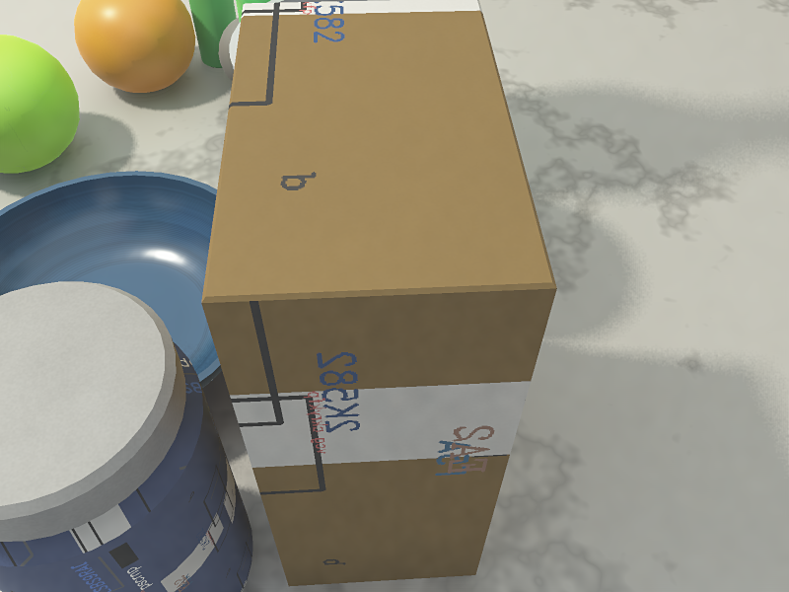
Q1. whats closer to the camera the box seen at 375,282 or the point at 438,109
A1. The box seen at 375,282 is the nearer one.

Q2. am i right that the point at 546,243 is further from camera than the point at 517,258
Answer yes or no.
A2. yes

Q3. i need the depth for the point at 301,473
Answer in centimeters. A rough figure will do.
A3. About 18 cm from the camera.

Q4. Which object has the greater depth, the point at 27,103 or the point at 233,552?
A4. The point at 27,103, by depth.

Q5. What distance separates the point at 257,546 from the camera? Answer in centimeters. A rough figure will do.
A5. The depth is 25 cm.

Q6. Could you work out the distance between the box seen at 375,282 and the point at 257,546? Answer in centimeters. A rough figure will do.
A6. Close to 16 cm.

